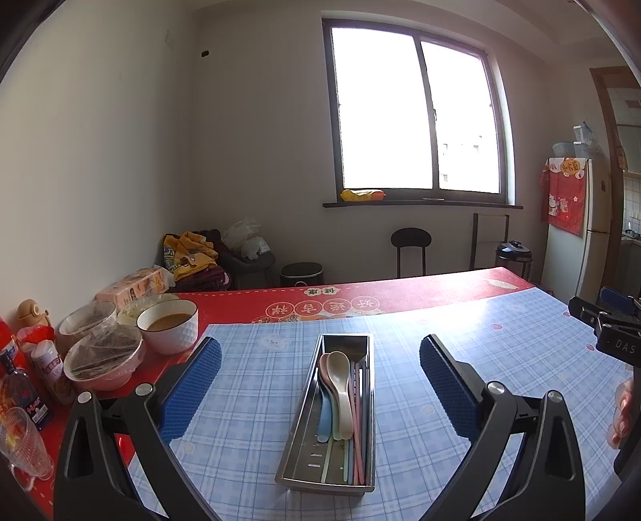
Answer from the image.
### Which is farther away in this picture, the point at (188, 382) or the point at (217, 112)?
Between the point at (188, 382) and the point at (217, 112), the object deeper in the scene is the point at (217, 112).

### I need to know which is nearer the camera, the point at (360, 199) or the point at (507, 284).
Between the point at (360, 199) and the point at (507, 284), the lens is nearest to the point at (507, 284).

### Which is nearest the camera out of the point at (437, 326) and the point at (449, 79)?
The nearer to the camera, of the point at (437, 326) and the point at (449, 79), is the point at (437, 326).

### Checking: how far is the point at (177, 138) from my camera right now? Measure in cm.
The depth of the point at (177, 138) is 104.6cm.

### What is the Euclidean distance between the point at (188, 382) and the point at (217, 112)? Measure in cm.
The distance from the point at (188, 382) to the point at (217, 112) is 157.5cm.

### how far is it the point at (177, 138) to the point at (449, 79)
Measure in cm.
The direct distance between the point at (177, 138) and the point at (449, 79) works out to 190.6cm.

### what's the real distance the point at (507, 284) to the point at (360, 199)
Measure in cm.
As the crow flies, the point at (507, 284) to the point at (360, 199) is 94.0cm.

